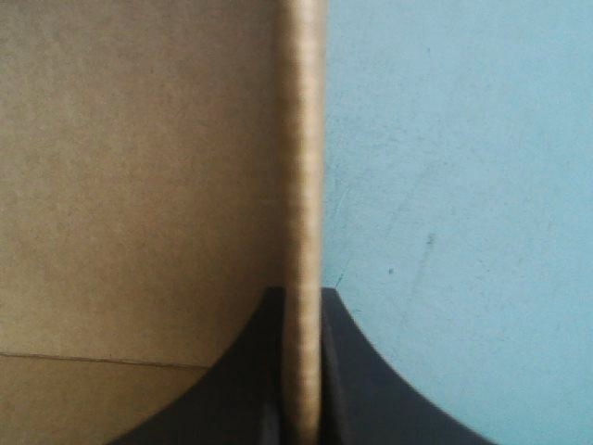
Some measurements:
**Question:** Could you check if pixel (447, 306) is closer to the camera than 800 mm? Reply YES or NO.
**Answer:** YES

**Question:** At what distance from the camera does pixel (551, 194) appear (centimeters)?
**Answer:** I'd estimate 34.9 cm.

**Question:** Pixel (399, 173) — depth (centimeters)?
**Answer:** The depth is 34.2 cm.

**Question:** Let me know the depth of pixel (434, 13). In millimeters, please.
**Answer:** Somewhere near 356 mm.

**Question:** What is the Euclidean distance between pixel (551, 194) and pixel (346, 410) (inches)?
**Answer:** My estimate is 13.3 in.

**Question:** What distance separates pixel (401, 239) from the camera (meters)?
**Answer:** That's 0.337 m.

